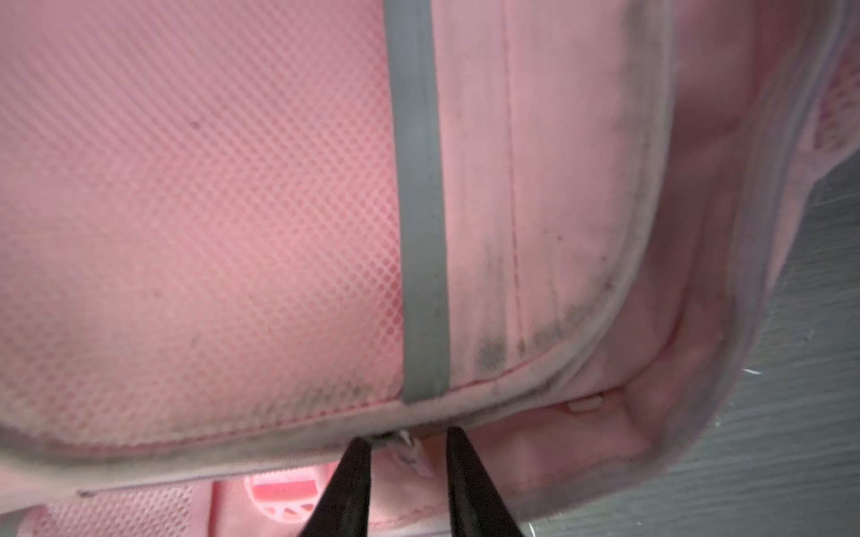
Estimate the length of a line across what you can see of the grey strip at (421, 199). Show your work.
Actual size ≈ 1.1 cm
Opposite edges: (398, 201), (444, 199)
Apparent size = √((444 - 398)² + (201 - 199)²) = 46 px
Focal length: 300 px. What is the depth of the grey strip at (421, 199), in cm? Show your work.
Distance from the camera = focal length · actual size / apparent size = 300 · 1.1 / 46 = 7.2 cm
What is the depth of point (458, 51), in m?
0.069
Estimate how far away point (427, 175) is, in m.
0.071
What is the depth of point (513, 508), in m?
0.096
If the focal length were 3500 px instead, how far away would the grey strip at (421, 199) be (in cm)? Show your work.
Distance from the camera = focal length · actual size / apparent size = 3500 · 1.1 / 46 = 83.7 cm
